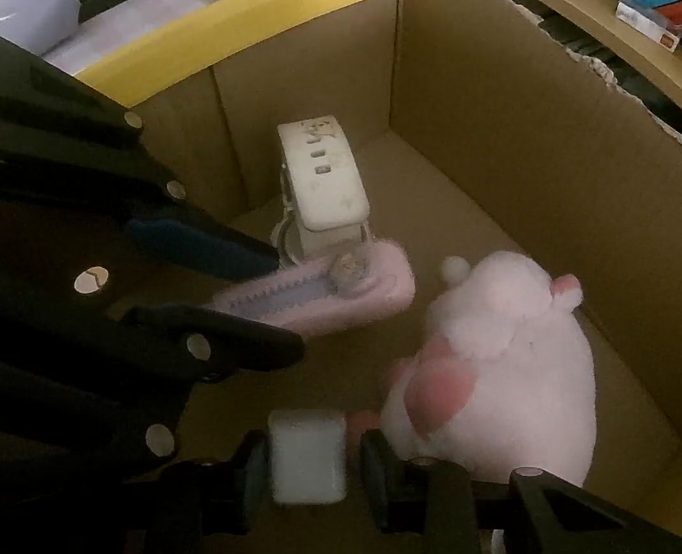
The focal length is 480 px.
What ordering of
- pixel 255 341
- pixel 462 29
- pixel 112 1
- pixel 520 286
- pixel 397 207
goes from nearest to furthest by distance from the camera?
pixel 255 341 < pixel 520 286 < pixel 462 29 < pixel 397 207 < pixel 112 1

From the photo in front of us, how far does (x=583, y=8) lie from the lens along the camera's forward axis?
0.295 metres

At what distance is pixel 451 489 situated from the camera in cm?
8.5

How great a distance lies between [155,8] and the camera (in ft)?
1.189

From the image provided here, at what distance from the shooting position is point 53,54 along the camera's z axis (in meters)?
0.341

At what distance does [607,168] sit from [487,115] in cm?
6.0

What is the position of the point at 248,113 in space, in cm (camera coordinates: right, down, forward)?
(-3.8, -6.9, 19.0)

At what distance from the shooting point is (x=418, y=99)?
0.228m

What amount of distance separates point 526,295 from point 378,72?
137 mm

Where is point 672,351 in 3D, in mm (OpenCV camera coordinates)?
(137, 26, 161)

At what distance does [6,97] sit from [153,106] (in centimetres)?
6.7

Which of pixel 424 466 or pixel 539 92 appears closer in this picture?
pixel 424 466

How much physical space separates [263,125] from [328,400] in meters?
0.121

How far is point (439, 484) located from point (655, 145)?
0.415 ft

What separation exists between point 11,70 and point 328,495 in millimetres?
150

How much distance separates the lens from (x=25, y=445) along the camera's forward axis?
64 millimetres

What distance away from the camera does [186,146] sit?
18.2 centimetres

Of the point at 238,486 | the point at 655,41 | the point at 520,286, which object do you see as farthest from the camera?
the point at 655,41

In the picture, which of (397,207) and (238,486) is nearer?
(238,486)

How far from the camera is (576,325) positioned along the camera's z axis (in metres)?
0.151

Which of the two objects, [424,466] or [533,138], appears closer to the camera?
[424,466]

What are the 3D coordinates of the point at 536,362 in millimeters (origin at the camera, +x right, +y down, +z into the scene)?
(57, 24, 130)

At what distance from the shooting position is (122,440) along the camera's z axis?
7.9 cm
